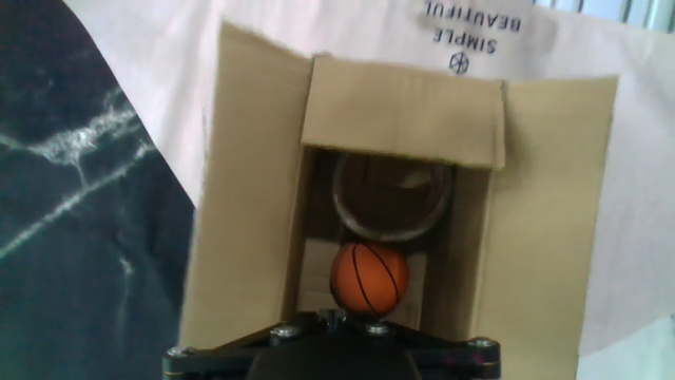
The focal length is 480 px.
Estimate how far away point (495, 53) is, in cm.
40.2
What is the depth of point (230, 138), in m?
0.234
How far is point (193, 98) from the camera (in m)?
0.405
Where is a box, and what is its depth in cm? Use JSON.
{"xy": [519, 133], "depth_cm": 25.3}
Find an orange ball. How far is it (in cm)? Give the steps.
Pixel: (369, 273)
Opposite edges: (331, 273), (407, 284)
Span in the image = sqrt((407 - 331)^2 + (284 - 273)^2) = 77 px
Physical span ≈ 5.6 cm
Distance = focal length * physical span / span in the image = 480 * 5.6 / 77 = 34.9 cm
